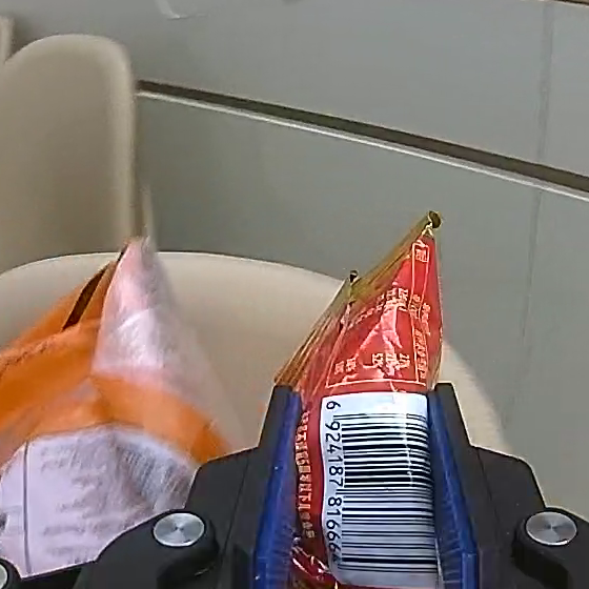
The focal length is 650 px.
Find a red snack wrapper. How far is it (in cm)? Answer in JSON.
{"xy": [361, 569], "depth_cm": 10.4}
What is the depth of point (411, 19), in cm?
66.5
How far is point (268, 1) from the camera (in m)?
0.768
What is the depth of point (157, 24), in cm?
91.3
